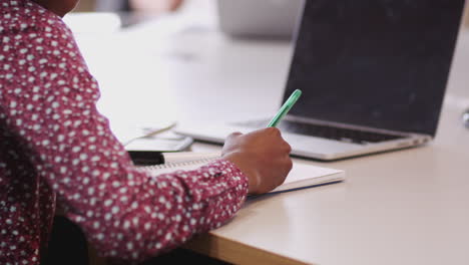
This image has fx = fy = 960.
Query: What depth does the camera see the spiral notebook at 291,182 at?
[A] 99.2cm [B] 164.7cm
Result: [A] 99.2cm
Query: Between the point at 48,103 and the smartphone on desk at 156,148, which is nearer the lens?
[A] the smartphone on desk at 156,148 [B] the point at 48,103
Result: [B] the point at 48,103
Query: Tell me whether the green pen at 285,108 is closer to the camera than the laptop keyboard at 326,130.
[A] No [B] Yes
Result: [B] Yes
Query: Work out how far the green pen at 285,108 is from the spiral notebook at 291,182.
[A] 8.0cm [B] 28.6cm [C] 15.2cm [D] 53.8cm
Result: [A] 8.0cm
Query: How far away from the viewer does the point at 267,187 sit?
[A] 174.3cm [B] 95.7cm
Result: [B] 95.7cm
Query: which is deeper the point at 54,86 or the point at 446,5
[A] the point at 446,5 [B] the point at 54,86
Result: [A] the point at 446,5
Query: Calculate the distance from the laptop keyboard at 326,130 to the smartphone on desk at 156,148.
[A] 17.4cm [B] 11.4cm [C] 7.4cm [D] 26.7cm
Result: [D] 26.7cm
Query: need distance the point at 267,187 to the point at 48,103
[A] 43.7cm [B] 148.0cm [C] 80.4cm [D] 23.7cm
Result: [D] 23.7cm
